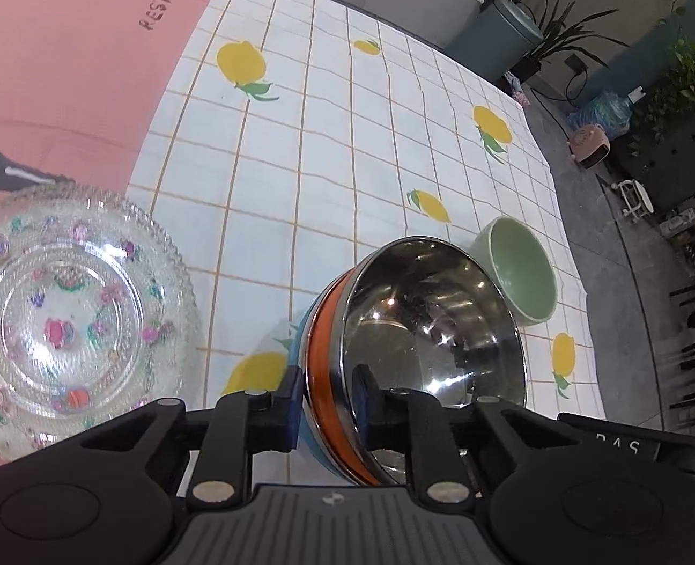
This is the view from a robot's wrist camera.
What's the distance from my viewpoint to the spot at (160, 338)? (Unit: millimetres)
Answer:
About 185 millimetres from the camera.
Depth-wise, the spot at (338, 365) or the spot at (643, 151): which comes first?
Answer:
The spot at (338, 365) sits closer.
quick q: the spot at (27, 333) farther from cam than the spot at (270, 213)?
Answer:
no
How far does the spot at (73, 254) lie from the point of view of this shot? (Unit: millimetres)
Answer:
175 millimetres from the camera.
